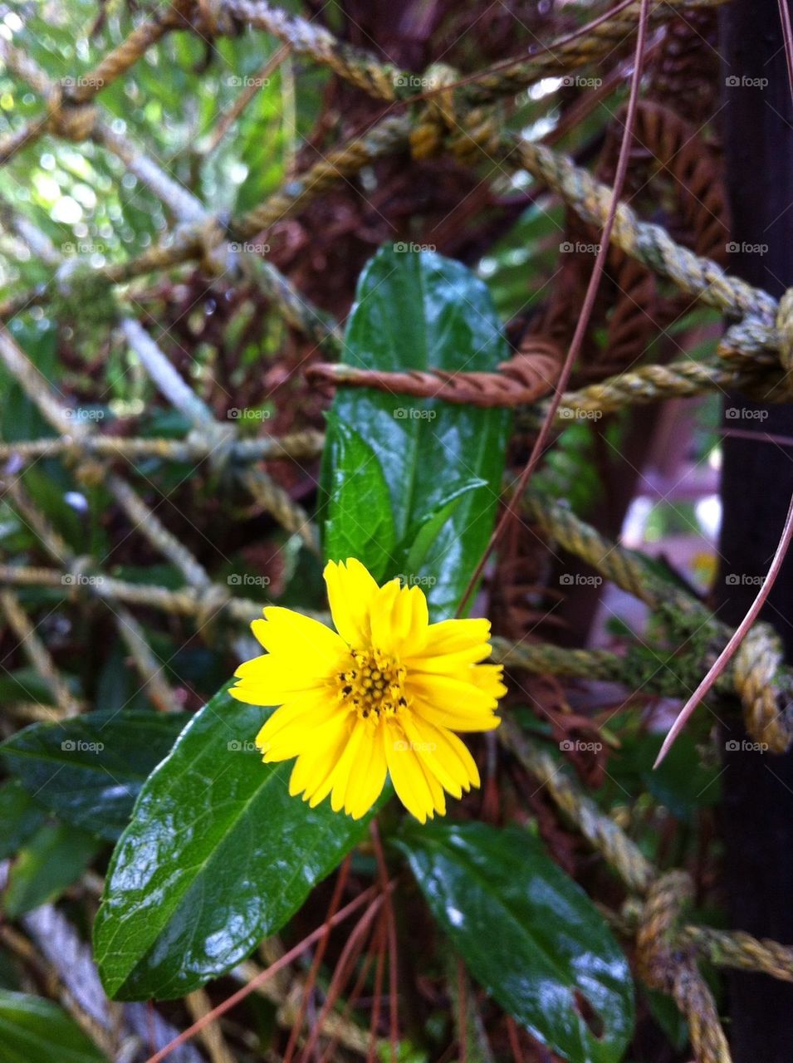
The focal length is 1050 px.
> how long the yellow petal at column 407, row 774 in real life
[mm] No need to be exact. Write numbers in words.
Eleven millimetres
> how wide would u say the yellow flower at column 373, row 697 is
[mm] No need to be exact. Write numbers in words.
Twenty-eight millimetres
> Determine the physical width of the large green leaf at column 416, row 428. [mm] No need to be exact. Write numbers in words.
Twenty-five millimetres
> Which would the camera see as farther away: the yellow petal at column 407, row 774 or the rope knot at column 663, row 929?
The rope knot
